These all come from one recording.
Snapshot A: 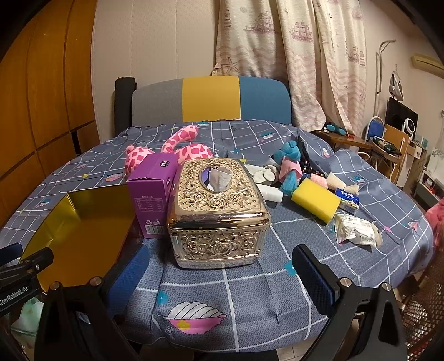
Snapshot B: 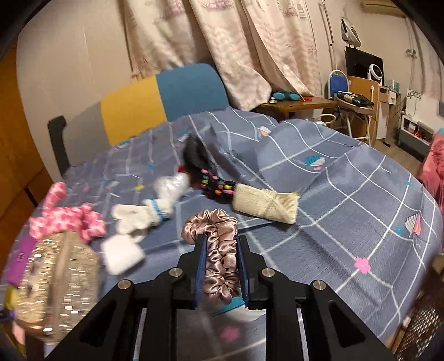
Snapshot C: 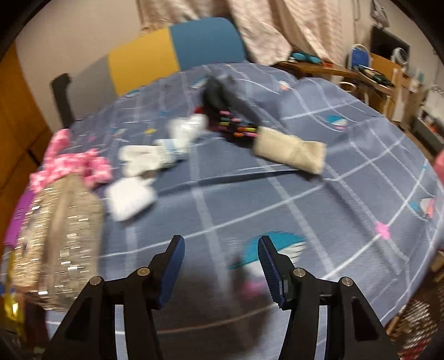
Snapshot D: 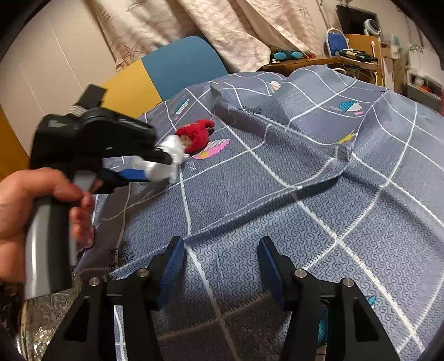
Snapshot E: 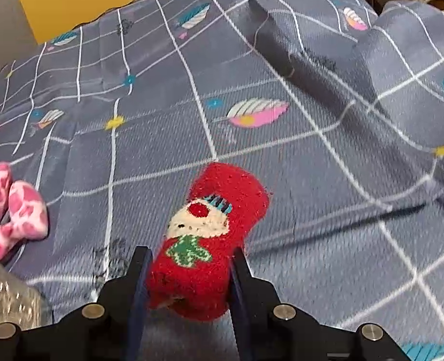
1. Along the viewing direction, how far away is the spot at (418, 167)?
206 millimeters
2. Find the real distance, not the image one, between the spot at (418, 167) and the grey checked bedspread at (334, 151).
79 millimeters
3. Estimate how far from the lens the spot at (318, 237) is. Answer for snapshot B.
213 millimeters
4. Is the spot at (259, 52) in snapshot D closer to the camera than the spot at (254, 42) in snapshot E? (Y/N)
N
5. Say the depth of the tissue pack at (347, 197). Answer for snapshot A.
340 millimeters
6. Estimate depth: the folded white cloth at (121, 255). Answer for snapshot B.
214 millimeters
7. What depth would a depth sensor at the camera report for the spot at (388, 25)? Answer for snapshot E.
316 millimeters
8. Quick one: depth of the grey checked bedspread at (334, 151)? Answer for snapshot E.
255 millimeters
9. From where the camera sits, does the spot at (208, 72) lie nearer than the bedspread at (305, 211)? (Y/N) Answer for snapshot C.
N
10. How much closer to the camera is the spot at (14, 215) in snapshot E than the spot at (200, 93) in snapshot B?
634 millimeters
